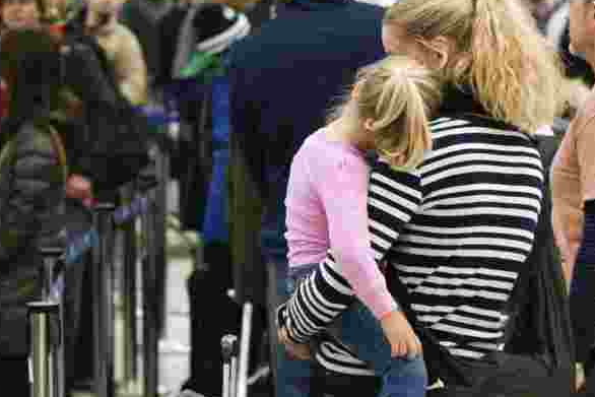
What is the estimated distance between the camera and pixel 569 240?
8489 mm

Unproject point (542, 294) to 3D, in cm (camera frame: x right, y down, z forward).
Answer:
(52, 20, 778)

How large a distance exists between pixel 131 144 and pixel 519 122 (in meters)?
8.78

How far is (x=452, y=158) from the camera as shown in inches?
296

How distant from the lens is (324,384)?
7848mm

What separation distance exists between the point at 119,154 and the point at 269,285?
5433 mm

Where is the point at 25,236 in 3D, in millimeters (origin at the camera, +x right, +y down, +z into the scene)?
(-995, 138, 13511)

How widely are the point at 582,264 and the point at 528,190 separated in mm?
440

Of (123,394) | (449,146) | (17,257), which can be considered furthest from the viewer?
(123,394)

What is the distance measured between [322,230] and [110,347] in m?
5.81

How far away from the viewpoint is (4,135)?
45.2ft

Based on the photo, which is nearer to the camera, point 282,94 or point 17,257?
point 282,94

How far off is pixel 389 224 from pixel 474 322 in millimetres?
303

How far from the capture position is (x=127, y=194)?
59.8ft

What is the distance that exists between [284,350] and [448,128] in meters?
2.01

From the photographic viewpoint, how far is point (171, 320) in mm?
21757

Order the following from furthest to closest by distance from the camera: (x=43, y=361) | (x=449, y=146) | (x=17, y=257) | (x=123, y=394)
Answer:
(x=123, y=394), (x=17, y=257), (x=43, y=361), (x=449, y=146)

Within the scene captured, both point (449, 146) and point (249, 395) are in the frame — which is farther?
point (249, 395)

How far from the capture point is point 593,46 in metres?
8.34

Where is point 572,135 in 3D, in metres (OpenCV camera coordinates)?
(0.62, -0.14, 8.27)

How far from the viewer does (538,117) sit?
25.3ft

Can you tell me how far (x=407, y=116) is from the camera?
288 inches

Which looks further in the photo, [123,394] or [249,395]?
[123,394]
